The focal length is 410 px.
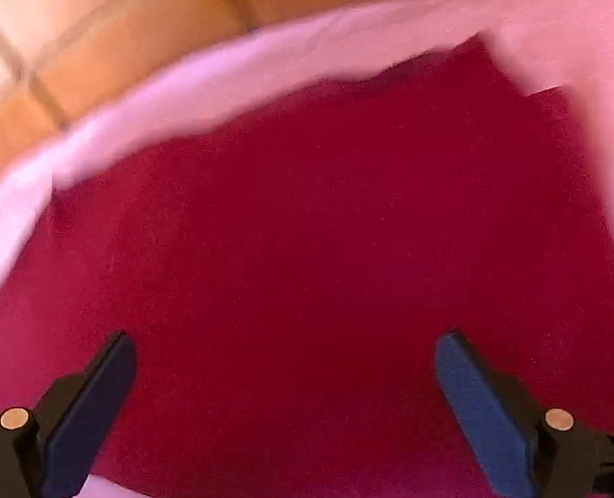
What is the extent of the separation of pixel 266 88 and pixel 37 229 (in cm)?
25.6

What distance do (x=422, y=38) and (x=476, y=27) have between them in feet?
0.16

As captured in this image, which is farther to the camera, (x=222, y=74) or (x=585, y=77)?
(x=222, y=74)

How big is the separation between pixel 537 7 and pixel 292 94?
231 millimetres

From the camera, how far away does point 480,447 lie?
0.08m

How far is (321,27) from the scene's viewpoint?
40.7 centimetres

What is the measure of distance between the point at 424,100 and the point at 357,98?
0.147 feet

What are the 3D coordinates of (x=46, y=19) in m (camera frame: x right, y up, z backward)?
(-0.382, 0.334, -0.441)

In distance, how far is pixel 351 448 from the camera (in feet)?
0.43

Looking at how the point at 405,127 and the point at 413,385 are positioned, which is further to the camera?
the point at 405,127

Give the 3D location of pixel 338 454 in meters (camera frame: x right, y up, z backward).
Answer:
(0.012, -0.073, -0.132)

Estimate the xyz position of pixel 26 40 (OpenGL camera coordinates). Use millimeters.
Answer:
(-437, 321, -467)

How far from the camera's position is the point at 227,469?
0.470 feet

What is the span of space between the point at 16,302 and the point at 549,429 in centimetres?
35.3

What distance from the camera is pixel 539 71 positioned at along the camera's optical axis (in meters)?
0.22

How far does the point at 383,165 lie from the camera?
8.07 inches

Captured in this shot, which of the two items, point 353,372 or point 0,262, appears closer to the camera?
point 353,372

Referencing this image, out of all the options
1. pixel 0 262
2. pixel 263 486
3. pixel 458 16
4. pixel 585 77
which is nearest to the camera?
pixel 263 486

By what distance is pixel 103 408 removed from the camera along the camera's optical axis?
8.9 centimetres

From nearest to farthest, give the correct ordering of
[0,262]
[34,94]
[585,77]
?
[585,77] → [0,262] → [34,94]

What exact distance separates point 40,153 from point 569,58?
0.73 metres

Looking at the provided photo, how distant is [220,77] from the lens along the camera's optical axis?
42.4 centimetres

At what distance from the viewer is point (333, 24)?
0.40 m
